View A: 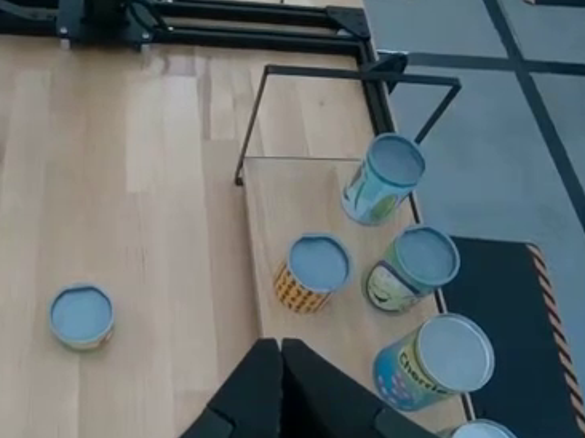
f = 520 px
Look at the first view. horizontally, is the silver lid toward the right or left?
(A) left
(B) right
(B) right
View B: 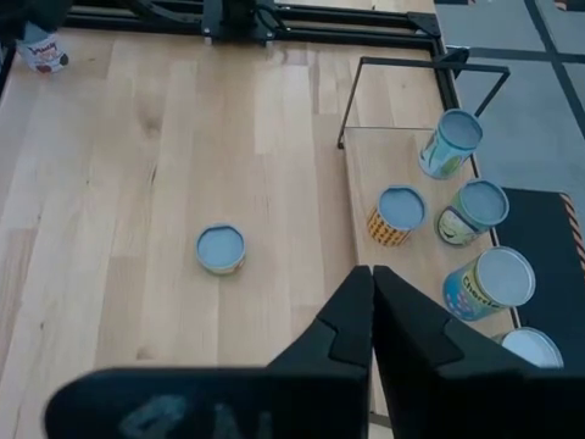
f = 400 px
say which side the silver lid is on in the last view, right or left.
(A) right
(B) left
(A) right
